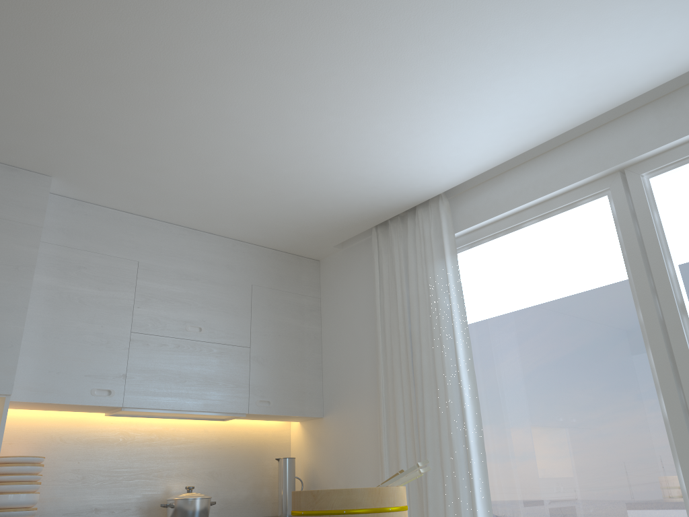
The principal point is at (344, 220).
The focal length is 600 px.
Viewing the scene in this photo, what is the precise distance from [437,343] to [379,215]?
0.93m

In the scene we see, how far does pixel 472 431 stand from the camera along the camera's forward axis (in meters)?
3.08

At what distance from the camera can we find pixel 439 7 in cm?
222

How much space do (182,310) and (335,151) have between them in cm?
144

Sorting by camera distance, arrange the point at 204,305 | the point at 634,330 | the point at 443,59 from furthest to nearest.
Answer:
the point at 204,305, the point at 634,330, the point at 443,59

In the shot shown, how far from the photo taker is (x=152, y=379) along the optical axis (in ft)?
11.2

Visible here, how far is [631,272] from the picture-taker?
2.76m

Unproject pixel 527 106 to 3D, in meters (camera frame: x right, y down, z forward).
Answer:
(0.86, -0.54, 2.82)

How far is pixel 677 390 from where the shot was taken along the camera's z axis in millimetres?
2500

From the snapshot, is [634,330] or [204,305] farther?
[204,305]

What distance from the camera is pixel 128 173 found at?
128 inches

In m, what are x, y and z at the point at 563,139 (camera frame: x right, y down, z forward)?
(1.16, -0.43, 3.15)

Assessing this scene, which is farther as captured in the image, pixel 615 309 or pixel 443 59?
pixel 615 309

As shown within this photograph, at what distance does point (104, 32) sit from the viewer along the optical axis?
2.27 meters

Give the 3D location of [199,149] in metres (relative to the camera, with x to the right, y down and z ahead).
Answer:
(-0.74, -0.36, 3.05)

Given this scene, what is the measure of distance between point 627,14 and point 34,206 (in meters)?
2.93

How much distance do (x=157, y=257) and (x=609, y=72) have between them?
2714 millimetres

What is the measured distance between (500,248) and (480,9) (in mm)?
1561

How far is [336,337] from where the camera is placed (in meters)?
4.20

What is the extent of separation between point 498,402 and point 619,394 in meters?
0.66

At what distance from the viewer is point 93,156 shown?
3071 millimetres

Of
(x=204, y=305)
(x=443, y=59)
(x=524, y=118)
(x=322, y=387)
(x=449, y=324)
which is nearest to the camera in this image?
(x=443, y=59)

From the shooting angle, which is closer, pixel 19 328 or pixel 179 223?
pixel 19 328
